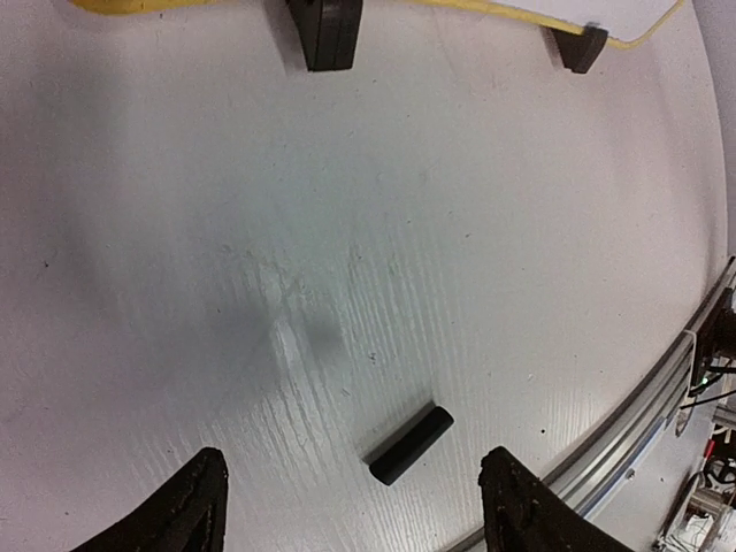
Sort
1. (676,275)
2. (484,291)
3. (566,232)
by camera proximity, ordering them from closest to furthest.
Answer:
(484,291) → (566,232) → (676,275)

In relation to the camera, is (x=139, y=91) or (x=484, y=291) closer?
(x=139, y=91)

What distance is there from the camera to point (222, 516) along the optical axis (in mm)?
87

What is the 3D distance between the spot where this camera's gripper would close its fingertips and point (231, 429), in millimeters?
57

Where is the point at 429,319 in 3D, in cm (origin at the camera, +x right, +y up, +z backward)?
(3.0, -2.1, -16.0)

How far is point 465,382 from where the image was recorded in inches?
6.85

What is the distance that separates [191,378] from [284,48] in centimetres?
11.8

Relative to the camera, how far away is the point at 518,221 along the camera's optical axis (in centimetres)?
17.9

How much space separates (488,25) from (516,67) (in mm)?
26

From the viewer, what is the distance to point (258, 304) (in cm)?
12.8

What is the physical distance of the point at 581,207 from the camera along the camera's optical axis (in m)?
0.204

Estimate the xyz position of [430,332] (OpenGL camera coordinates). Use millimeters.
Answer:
(30, -27, -162)

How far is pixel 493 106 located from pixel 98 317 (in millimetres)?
183

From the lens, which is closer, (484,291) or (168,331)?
(168,331)

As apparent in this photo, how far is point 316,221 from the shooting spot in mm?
134

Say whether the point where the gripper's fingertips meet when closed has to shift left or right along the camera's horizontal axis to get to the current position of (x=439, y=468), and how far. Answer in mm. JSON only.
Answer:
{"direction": "right", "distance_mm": 40}

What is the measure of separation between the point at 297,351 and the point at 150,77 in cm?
10.7

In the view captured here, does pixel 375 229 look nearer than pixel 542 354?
Yes

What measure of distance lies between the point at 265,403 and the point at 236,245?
0.057m

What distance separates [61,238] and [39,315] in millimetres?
26

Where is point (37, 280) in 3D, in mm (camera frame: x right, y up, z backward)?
(-101, -3, -94)

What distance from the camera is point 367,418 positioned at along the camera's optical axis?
15.2cm

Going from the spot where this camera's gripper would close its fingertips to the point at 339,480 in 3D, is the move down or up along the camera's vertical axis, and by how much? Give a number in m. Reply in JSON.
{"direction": "down", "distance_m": 0.038}

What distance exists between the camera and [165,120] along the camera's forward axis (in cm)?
10.8

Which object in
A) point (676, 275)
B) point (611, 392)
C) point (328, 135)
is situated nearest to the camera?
point (328, 135)

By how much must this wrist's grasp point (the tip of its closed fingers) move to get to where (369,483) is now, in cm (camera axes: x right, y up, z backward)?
(0.5, -4.4, -6.3)

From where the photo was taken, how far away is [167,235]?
11.3 cm
